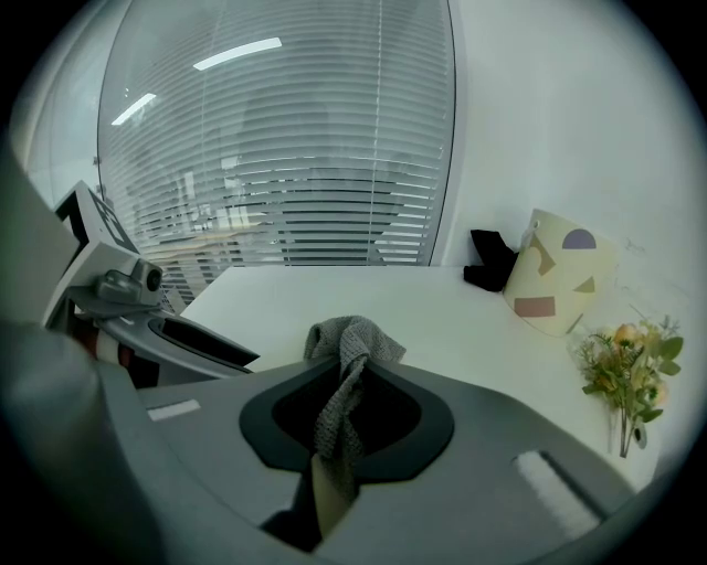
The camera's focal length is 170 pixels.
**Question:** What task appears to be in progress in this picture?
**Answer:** Handling a piece of fabric

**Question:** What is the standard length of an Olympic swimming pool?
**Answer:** 50 metres

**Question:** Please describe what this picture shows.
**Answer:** A wide-angle view shows a grey device with a dark opening holding a grey textured cloth over a white table, with a patterned cream-coloured object, a black item and flowers to the right and a window with blinds behind.

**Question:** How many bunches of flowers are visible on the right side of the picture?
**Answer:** One bunch

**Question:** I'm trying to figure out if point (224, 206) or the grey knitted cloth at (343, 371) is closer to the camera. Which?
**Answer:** grey knitted cloth at (343, 371)

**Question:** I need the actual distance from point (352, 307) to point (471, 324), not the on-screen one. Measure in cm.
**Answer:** 18.7

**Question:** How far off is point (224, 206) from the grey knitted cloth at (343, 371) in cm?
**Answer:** 43.3

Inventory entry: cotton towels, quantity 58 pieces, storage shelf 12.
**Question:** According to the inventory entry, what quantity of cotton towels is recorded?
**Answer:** The recorded quantity of cotton towels is 58 pieces.

